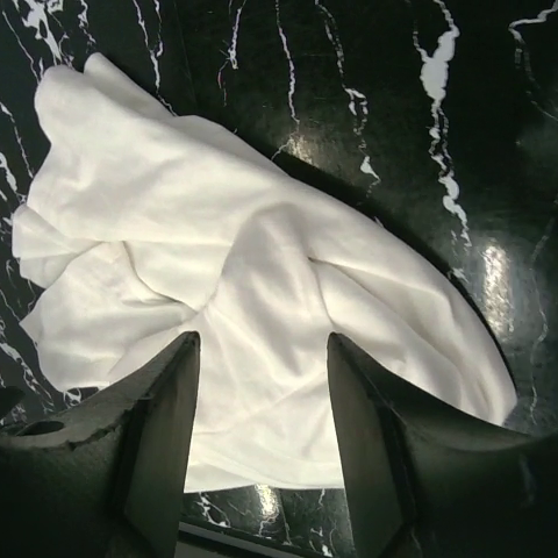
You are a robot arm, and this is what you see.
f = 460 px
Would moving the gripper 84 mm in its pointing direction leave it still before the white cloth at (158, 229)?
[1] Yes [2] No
1
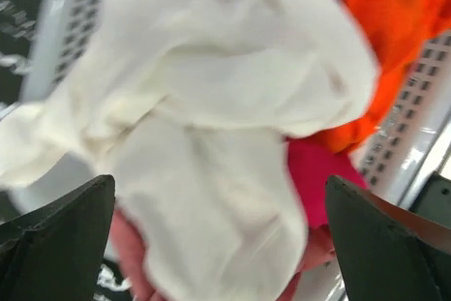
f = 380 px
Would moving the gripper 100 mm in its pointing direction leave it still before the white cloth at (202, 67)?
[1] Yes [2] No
2
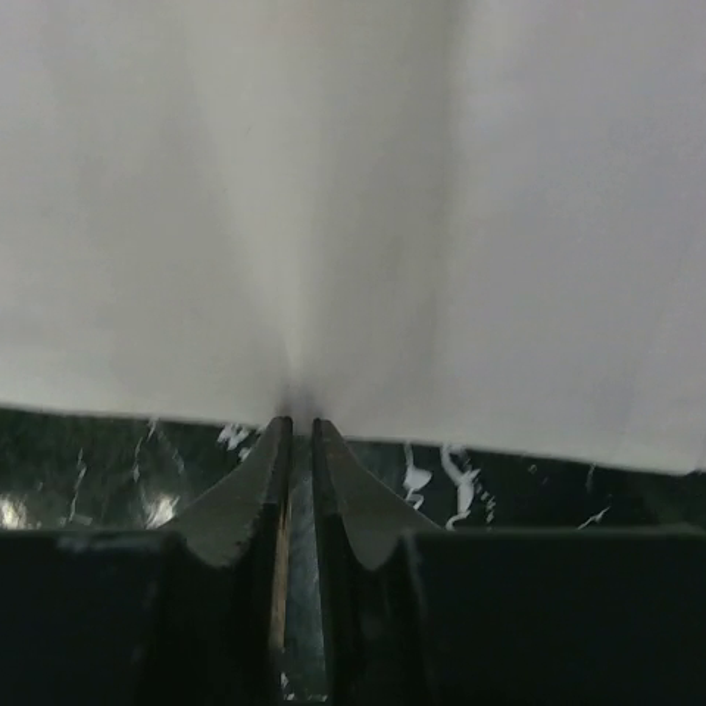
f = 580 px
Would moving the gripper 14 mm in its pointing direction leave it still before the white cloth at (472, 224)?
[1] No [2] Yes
2
